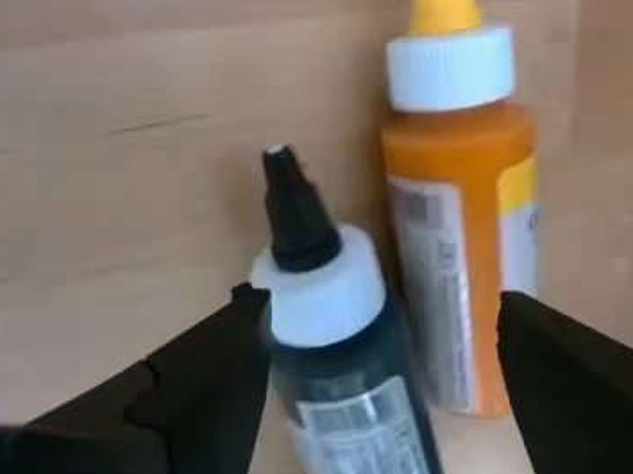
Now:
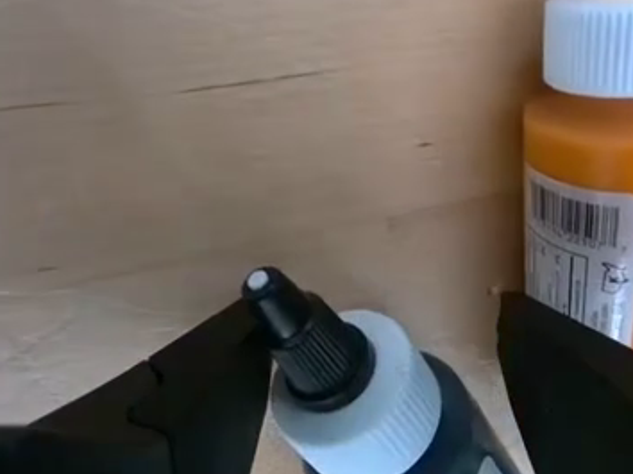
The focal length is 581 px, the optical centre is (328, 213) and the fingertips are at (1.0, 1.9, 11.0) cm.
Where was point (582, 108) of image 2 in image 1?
[416, 122]
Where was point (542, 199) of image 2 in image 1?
[396, 197]
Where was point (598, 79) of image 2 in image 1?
[422, 99]
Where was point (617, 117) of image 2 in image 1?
[440, 126]
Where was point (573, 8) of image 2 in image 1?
[401, 47]
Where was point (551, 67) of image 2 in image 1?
[393, 93]
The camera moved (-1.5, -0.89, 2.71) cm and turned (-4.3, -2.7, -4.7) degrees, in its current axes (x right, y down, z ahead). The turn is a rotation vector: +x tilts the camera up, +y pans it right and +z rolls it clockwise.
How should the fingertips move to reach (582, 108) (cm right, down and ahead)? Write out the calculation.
In image 1: (416, 122)
Lens distortion: small
With the camera's turn undone = (416, 122) rotated by (4.3, 2.7, 4.7) degrees = (455, 85)
Parallax in x = 455 − 582 = -127 px
Pixels from centre = 455 − 328 = 127 px
Depth = (focal length × move right − pixels from centre × move ahead) / parallax = (581 × (-1.5) − 127 × 2.71) / (-127) = (-871.5 − 344.17) / (-127) = -1215.67 / (-127) = 9.6 cm
Right of the camera = (x − centre x) × depth / focal length = (582 − 328) × 9.6 / 581 = 4.2 cm
Down from the camera = (y − centre y) × depth / focal length = (108 − 213) × 9.6 / 581 = -1.7 cm
From the fingertips = (right, down, depth) − fingertips = (4.2, -1.7, 9.6) − (1.0, 1.9, 11.0) = (3.2, -3.6, -1.4) cm
Between the fingers? no
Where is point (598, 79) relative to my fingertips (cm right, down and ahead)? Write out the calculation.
In image 1: (422, 99)
Lens distortion: small
With the camera's turn undone = (422, 99) rotated by (4.3, 2.7, 4.7) degrees = (463, 61)
Parallax in x = 463 − 598 = -135 px
Pixels from centre = 463 − 328 = 135 px
Depth = (focal length × move right − pixels from centre × move ahead) / parallax = (581 × (-1.5) − 135 × 2.71) / (-135) = (-871.5 − 365.85) / (-135) = -1237.35 / (-135) = 9.2 cm
Right of the camera = (x − centre x) × depth / focal length = (598 − 328) × 9.2 / 581 = 4.3 cm
Down from the camera = (y − centre y) × depth / focal length = (79 − 213) × 9.2 / 581 = -2.1 cm
From the fingertips = (right, down, depth) − fingertips = (4.3, -2.1, 9.2) − (1.0, 1.9, 11.0) = (3.3, -4.0, -1.8) cm
Between the fingers? no
